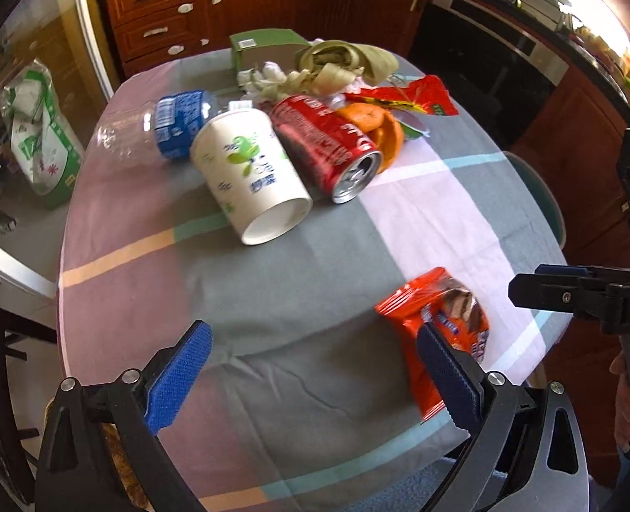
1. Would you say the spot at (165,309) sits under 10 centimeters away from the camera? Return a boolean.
False
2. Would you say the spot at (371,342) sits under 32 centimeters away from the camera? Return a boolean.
True
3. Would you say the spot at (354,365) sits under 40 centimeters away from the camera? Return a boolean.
True
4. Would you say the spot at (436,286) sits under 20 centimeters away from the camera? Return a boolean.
True
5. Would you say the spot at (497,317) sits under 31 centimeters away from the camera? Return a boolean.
True
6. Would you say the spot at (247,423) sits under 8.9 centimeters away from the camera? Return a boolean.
False
